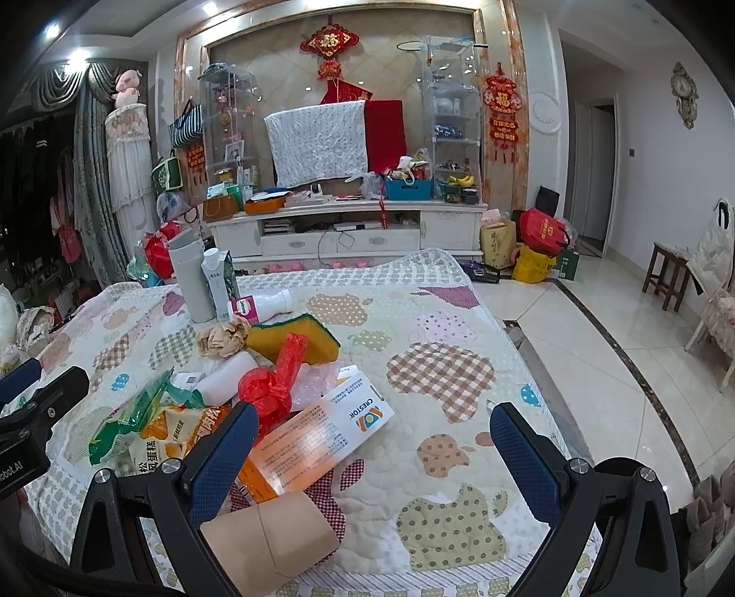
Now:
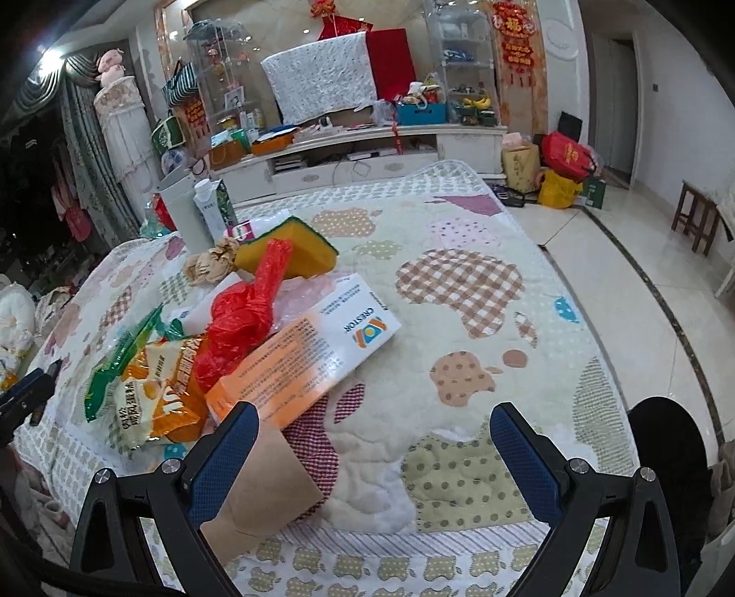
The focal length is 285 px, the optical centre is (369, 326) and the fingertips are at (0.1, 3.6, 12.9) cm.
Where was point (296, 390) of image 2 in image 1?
[310, 463]
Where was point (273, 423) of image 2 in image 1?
[290, 488]
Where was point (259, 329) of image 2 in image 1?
[281, 413]
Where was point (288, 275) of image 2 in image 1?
[300, 364]
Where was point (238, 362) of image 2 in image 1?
[261, 437]
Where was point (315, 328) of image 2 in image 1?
[326, 414]
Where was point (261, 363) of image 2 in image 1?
[281, 439]
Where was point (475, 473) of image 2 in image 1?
[455, 527]
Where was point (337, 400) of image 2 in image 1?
[341, 472]
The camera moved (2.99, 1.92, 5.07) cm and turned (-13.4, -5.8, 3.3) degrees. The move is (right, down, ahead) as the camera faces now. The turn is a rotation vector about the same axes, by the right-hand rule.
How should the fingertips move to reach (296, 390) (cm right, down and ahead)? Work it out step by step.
In image 1: (310, 463)
Lens distortion: large, but it mostly cancels out here
Corrected for the turn = (310, 463) rotated by (13.4, 5.8, -3.3) degrees = (348, 389)
Shift in x = 348 - 296 = 52 px
Pixels from centre = 348 - 369 = -21 px
Depth = (focal length * move right - pixels from centre * move ahead) / shift = (285 * 2.99 - (-21) * 5.07) / 52 = (852.15 - (-106.47)) / 52 = 958.62 / 52 = 18.4 cm
Right of the camera ~ -4.9 cm
Down from the camera ~ 4.3 cm
From the fingertips = (right, down, depth) - fingertips = (-4.9, 4.3, 18.4) - (0.1, 3.6, 12.9) = (-5.0, 0.7, 5.5) cm
Between the fingers? no
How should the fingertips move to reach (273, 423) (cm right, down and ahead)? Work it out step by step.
In image 1: (290, 488)
Lens distortion: large, but it mostly cancels out here
Corrected for the turn = (290, 488) rotated by (13.4, 5.8, -3.3) degrees = (333, 410)
Shift in x = 333 - 273 = 60 px
Pixels from centre = 333 - 369 = -36 px
Depth = (focal length * move right - pixels from centre * move ahead) / shift = (285 * 2.99 - (-36) * 5.07) / 60 = (852.15 - (-182.52)) / 60 = 1034.67 / 60 = 17.2 cm
Right of the camera ~ -6.4 cm
Down from the camera ~ 6.4 cm
From the fingertips = (right, down, depth) - fingertips = (-6.4, 6.4, 17.2) - (0.1, 3.6, 12.9) = (-6.5, 2.8, 4.3) cm
Between the fingers? no
